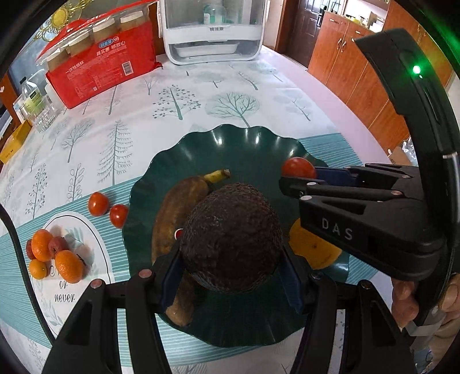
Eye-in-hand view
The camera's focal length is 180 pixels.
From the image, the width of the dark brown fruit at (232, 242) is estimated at 57 mm.
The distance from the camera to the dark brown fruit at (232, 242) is 80 mm.
